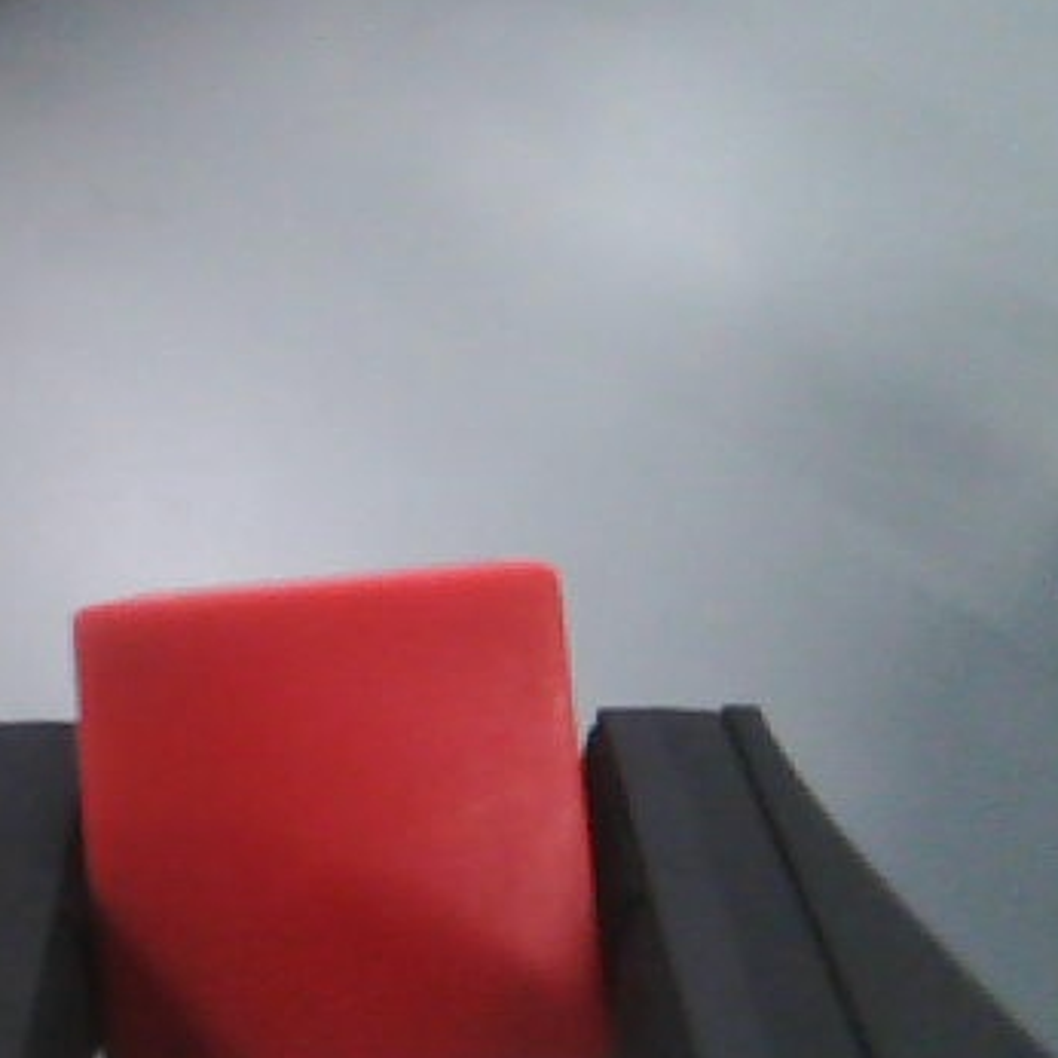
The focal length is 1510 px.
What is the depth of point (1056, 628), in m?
1.44
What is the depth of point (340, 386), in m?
1.55
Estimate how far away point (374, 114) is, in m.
1.86
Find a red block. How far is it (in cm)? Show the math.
Location: (337, 805)
Endpoints: (90, 863), (586, 815)
Span in pixels = √((586 - 90)² + (863 - 815)²) = 498 px
Real span ≈ 4.3 cm
Depth = focal length · real span / span in pixels = 1510 · 4.3 / 498 = 13.0 cm
